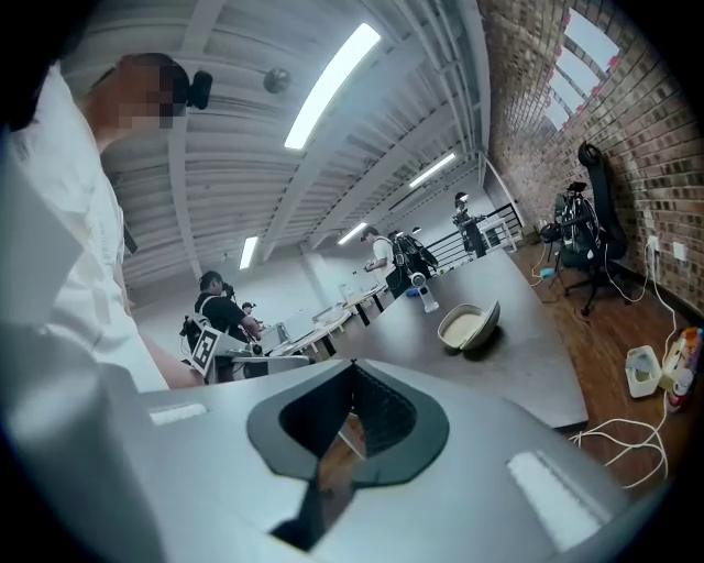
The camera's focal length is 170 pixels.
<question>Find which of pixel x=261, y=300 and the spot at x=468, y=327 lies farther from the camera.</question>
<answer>Pixel x=261, y=300</answer>
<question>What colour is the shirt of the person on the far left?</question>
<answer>The shirt is white.</answer>
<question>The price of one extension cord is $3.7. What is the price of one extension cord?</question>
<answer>$3.7</answer>
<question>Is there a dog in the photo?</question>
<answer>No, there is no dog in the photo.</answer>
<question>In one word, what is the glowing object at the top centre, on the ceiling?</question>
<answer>Light</answer>
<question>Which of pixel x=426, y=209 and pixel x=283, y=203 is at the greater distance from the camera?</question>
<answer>Pixel x=426, y=209</answer>
